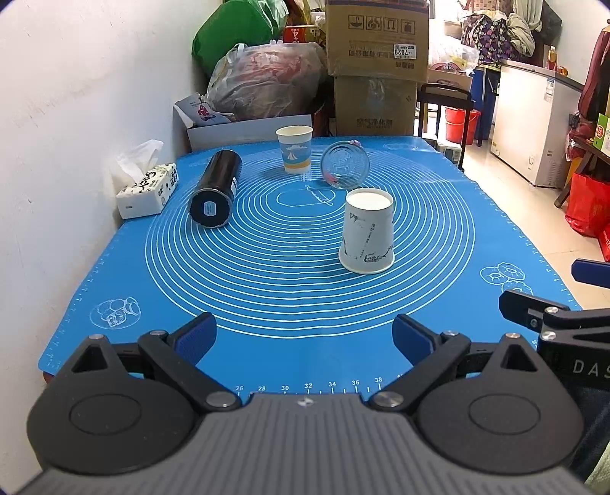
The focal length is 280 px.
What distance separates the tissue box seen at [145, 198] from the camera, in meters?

The camera is 0.444 m from the tissue box seen at [145, 198].

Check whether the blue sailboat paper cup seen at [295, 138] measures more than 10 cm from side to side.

No.

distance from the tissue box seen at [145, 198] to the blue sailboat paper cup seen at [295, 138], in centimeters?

29.7 cm or so.

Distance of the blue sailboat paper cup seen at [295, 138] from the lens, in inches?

It's 19.6 in away.

